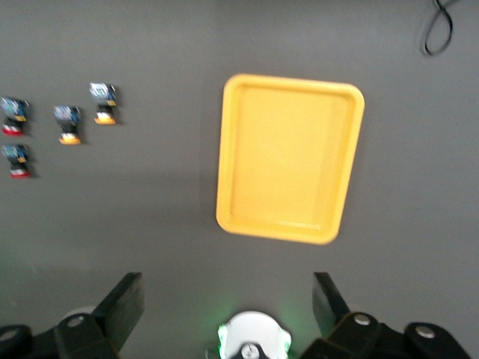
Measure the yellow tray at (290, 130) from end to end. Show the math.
True size ≈ 33.8 cm
Edge pixels: (279, 239), (295, 79)
Apparent size = √((295 − 279)² + (239 − 79)²) = 161 px
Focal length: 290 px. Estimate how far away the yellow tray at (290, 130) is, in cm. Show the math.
Depth = focal length × true size / apparent size = 290 × 33.8 / 161 = 60.9 cm
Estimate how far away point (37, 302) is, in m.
0.82
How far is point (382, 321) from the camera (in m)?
0.72
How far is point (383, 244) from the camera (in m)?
0.65
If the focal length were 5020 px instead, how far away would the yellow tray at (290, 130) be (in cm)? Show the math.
Depth = focal length × true size / apparent size = 5020 × 33.8 / 161 = 1053.9 cm
